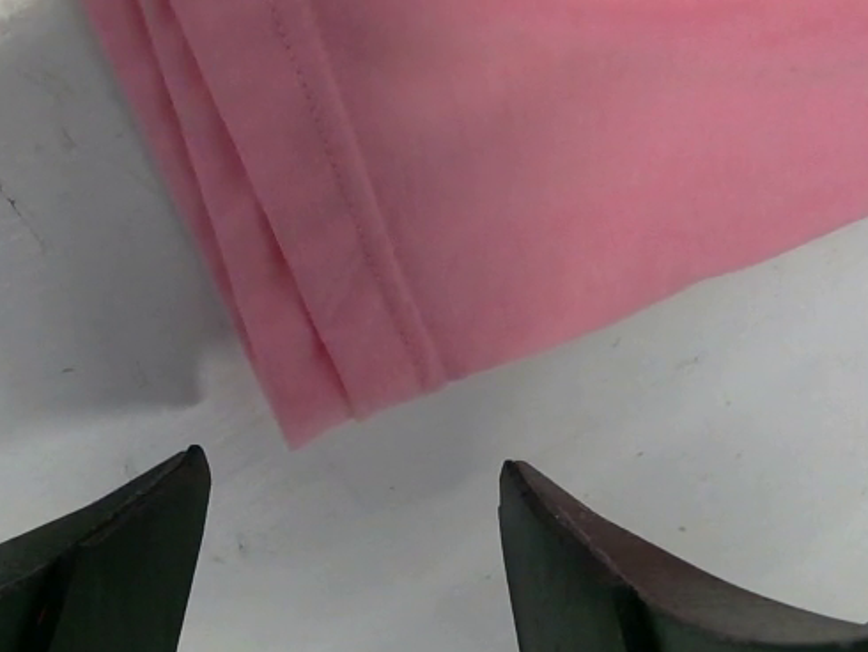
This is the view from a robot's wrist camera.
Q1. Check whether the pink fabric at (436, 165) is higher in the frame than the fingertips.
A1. Yes.

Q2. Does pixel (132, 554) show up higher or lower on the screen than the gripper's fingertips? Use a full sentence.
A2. In the photo, pixel (132, 554) appears lower than the gripper's fingertips.

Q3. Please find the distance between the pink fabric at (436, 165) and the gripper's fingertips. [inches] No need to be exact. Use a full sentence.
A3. The pink fabric is located 3 inches from the end effector's fingertips.

